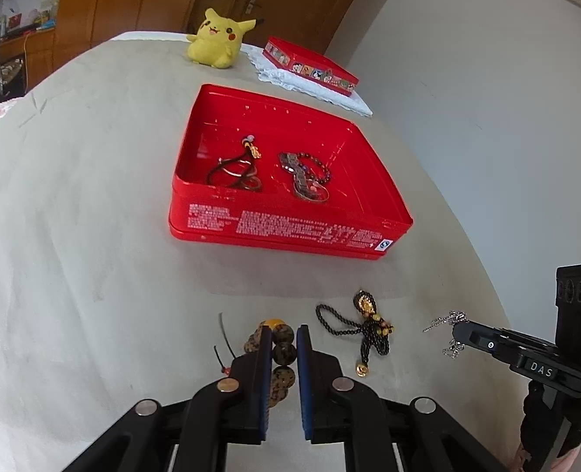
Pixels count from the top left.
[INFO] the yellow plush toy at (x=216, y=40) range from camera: 49.2 centimetres
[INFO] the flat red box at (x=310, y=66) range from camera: 63.3 centimetres
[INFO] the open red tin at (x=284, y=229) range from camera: 24.5 centimetres
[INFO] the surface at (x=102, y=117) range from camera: 30.1 centimetres
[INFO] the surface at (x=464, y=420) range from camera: 21.4 centimetres
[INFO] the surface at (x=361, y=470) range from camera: 4.0 centimetres
